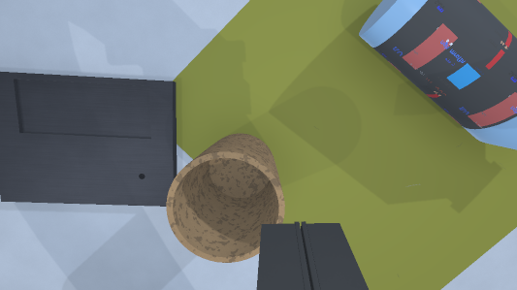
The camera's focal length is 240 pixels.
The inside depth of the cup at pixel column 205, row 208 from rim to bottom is 3.6 inches.
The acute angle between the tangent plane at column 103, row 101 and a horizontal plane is 0 deg.
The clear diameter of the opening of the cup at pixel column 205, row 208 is 2.4 inches.
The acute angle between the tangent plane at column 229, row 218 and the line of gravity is 1 deg.
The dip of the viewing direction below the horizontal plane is 80 deg.
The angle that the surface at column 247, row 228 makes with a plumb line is 0 deg.
